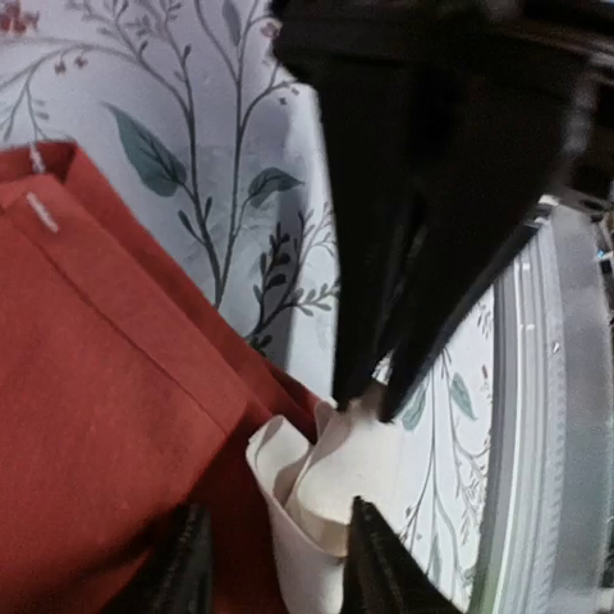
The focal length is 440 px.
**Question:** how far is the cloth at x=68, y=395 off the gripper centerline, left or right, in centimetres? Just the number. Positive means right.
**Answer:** -4.0

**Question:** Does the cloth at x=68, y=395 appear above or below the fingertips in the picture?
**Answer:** above

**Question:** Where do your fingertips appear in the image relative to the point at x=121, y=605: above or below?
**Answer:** above

